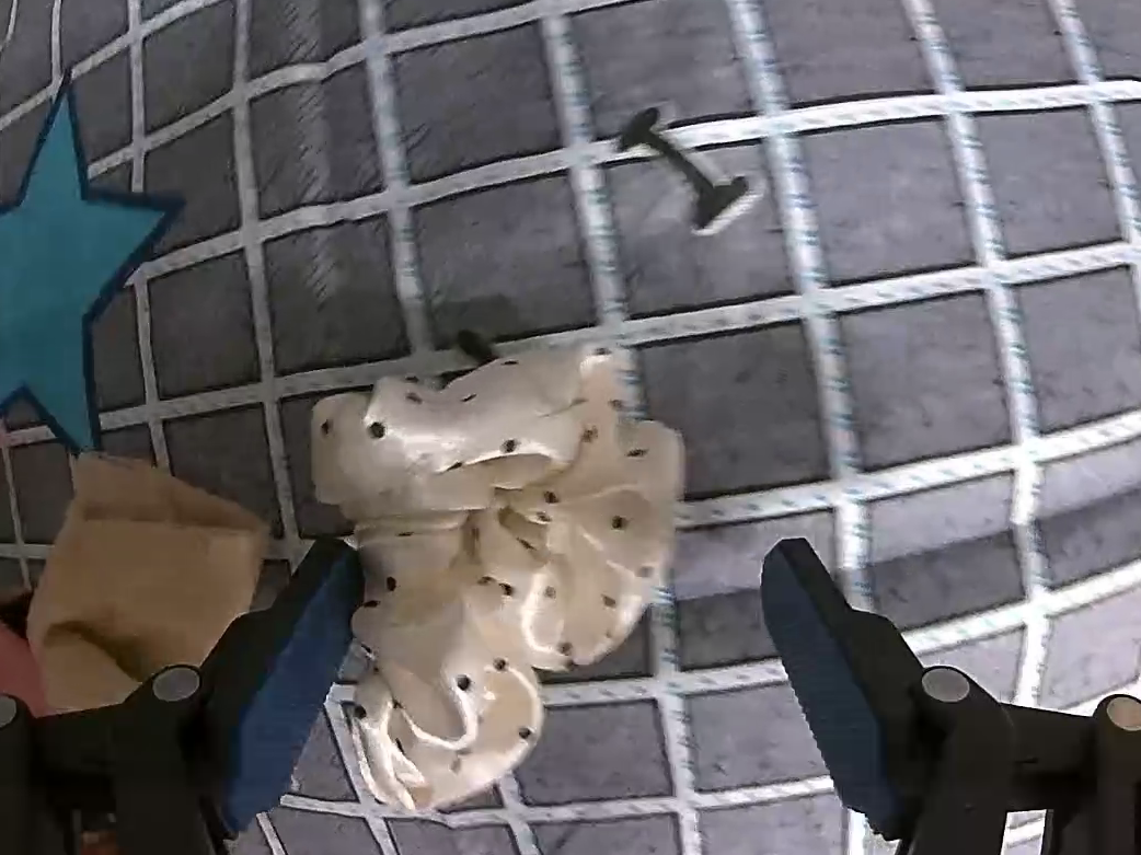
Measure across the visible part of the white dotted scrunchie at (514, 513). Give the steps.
Physical span ≈ 5.0 cm
Edge pixels: (365, 598), (671, 550)
Span in pixels = √((671 − 365)² + (598 − 550)²) = 310 px
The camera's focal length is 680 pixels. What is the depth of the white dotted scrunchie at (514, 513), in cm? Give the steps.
Depth = focal length × physical span ÷ span in pixels = 680 × 5.0 ÷ 310 = 11.0 cm
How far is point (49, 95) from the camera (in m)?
0.15
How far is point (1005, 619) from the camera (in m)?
0.10
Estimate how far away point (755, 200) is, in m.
0.11
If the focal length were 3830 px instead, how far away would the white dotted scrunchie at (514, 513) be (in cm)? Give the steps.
Depth = focal length × physical span ÷ span in pixels = 3830 × 5.0 ÷ 310 = 61.8 cm
